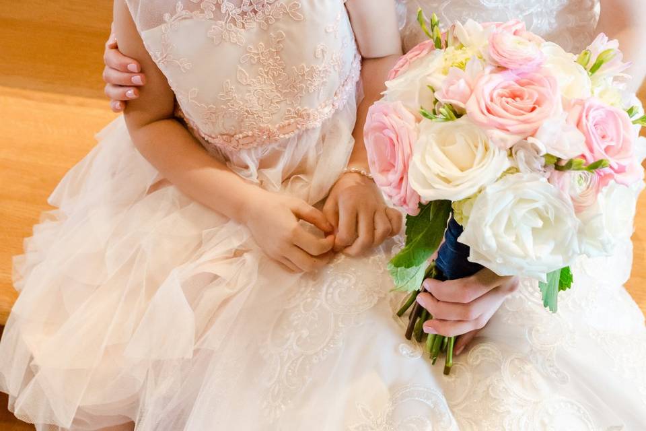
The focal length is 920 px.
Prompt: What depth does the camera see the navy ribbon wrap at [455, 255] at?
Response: 30 inches, roughly.

